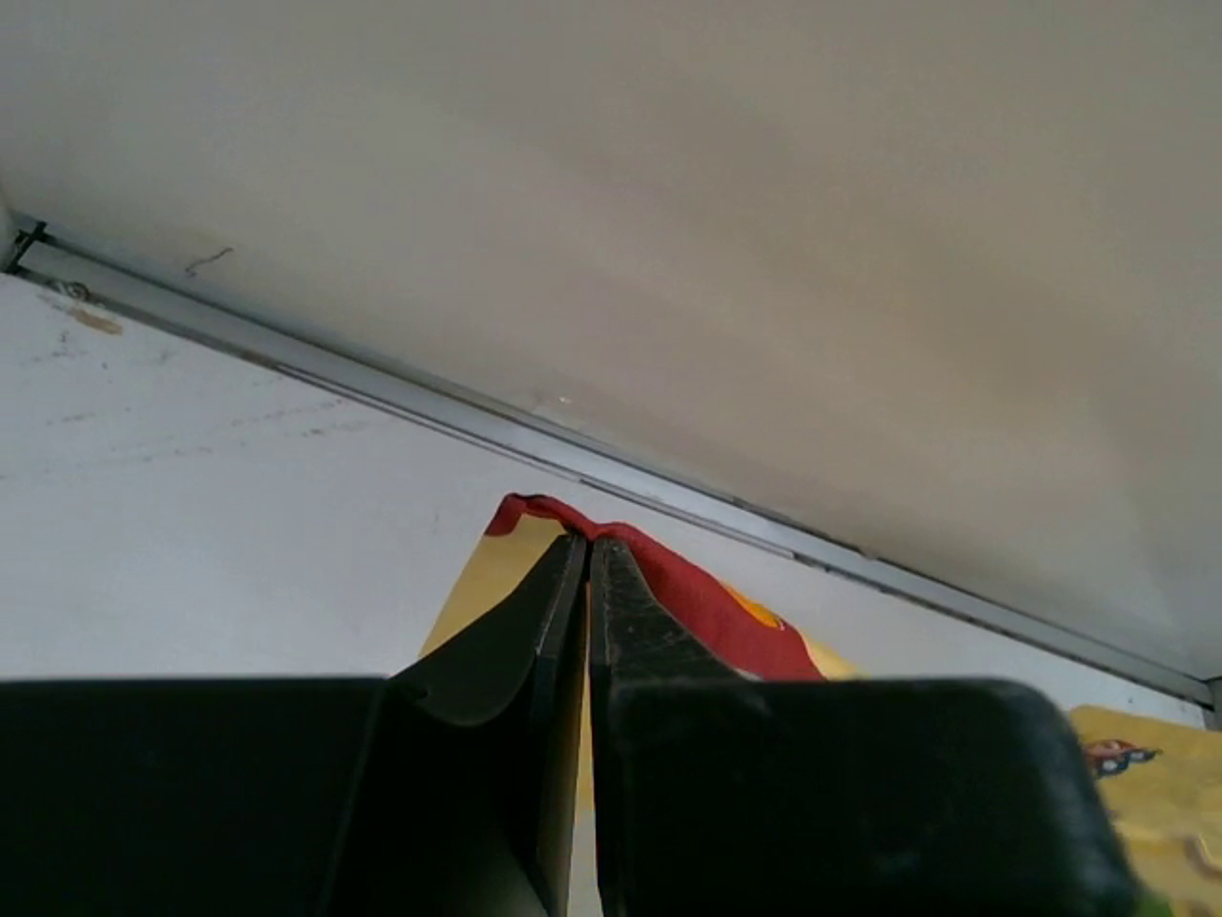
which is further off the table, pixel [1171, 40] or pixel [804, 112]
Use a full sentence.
Of pixel [1171, 40] and pixel [804, 112], pixel [1171, 40] is higher.
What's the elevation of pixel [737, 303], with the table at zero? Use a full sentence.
Relative to the table, the height of pixel [737, 303] is 7.3 inches.
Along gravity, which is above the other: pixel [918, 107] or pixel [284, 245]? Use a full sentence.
The one that's higher is pixel [918, 107].
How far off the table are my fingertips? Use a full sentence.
To bring its tips level with the table, the hand must descend 13.4 inches.
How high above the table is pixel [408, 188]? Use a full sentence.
Measured up from the table, pixel [408, 188] is at 6.3 inches.
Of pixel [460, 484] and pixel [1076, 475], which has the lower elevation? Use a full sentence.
Of pixel [460, 484] and pixel [1076, 475], pixel [460, 484] is lower.
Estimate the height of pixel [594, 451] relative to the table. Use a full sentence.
Relative to the table, the height of pixel [594, 451] is 0.0 inches.
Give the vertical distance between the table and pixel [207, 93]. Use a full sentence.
Measured up from the table, pixel [207, 93] is at 6.4 inches.
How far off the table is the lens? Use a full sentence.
The camera is 18.5 inches above the table.
